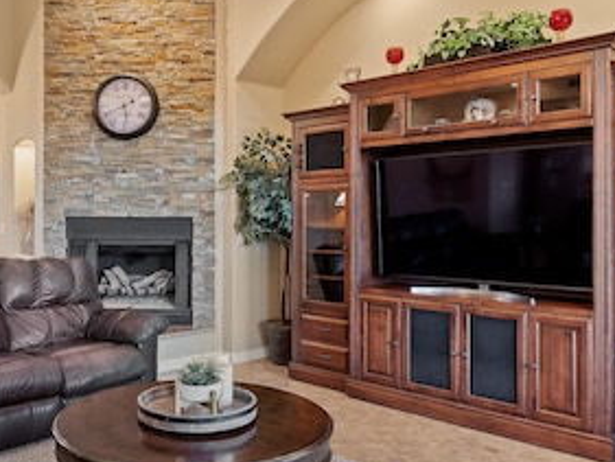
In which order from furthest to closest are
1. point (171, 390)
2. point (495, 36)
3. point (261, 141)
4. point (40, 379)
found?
point (261, 141) > point (495, 36) > point (40, 379) > point (171, 390)

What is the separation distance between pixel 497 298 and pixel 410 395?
866 mm

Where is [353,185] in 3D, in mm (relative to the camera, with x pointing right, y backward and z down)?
(300, -4717, -326)

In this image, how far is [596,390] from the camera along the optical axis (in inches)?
145

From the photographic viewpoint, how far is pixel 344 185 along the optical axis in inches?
190

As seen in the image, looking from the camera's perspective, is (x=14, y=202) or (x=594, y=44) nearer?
(x=594, y=44)

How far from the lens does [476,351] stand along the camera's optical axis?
414 cm

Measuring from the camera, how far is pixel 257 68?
5522 mm

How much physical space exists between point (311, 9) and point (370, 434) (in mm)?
3210

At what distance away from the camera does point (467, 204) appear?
4.32 m

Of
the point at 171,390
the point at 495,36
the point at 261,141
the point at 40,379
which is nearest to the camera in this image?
the point at 171,390

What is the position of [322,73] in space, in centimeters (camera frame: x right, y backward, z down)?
(10, -565, -135)

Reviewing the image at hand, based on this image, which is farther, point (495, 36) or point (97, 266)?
point (97, 266)

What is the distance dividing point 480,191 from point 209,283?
2389 mm

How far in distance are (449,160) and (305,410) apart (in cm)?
227

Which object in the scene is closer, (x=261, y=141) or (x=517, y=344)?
(x=517, y=344)

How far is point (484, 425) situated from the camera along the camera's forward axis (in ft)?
13.3

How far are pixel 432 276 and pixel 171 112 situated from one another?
100 inches

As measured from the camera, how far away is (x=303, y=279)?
5.14 m

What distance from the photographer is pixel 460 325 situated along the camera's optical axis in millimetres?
4189

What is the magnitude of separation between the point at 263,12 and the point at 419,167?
183 cm

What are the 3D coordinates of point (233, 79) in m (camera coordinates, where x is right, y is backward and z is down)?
(-0.65, -5.48, -1.28)

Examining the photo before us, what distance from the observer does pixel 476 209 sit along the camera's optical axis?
428 centimetres
